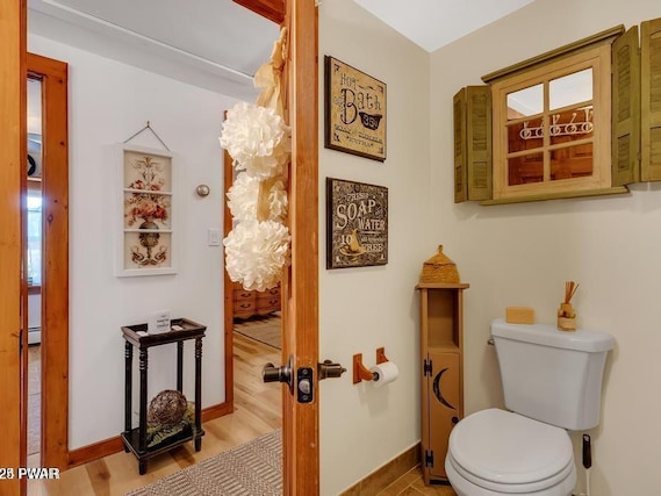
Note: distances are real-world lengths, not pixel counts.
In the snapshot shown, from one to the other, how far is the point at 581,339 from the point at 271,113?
4.63ft

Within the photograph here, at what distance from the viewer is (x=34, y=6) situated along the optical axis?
159cm

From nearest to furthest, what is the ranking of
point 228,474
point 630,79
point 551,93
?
1. point 630,79
2. point 551,93
3. point 228,474

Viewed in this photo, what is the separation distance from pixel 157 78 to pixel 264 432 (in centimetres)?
235

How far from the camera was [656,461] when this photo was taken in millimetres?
1307

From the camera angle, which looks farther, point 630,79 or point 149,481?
point 149,481

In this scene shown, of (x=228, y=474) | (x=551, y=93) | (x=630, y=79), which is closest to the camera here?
(x=630, y=79)

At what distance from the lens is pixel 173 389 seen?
225cm

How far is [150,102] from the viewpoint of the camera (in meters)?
2.17

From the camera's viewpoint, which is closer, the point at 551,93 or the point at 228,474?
the point at 551,93

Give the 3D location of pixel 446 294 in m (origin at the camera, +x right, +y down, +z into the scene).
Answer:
(0.65, 0.26, 1.90)

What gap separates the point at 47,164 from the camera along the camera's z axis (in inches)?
72.4

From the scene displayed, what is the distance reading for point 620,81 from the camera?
4.36 ft

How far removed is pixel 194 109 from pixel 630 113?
2351 mm

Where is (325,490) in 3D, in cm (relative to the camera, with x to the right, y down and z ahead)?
(-2, 104, 149)

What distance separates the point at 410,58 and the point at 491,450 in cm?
185

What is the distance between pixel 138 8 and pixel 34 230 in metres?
2.51

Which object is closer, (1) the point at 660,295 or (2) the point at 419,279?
(1) the point at 660,295

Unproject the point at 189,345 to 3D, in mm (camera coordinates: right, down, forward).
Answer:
(-931, 649, 2336)

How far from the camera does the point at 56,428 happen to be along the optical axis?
188 cm

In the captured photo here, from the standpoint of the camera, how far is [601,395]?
141 centimetres

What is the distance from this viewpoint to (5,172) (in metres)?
0.85

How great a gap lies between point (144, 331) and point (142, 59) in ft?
5.25
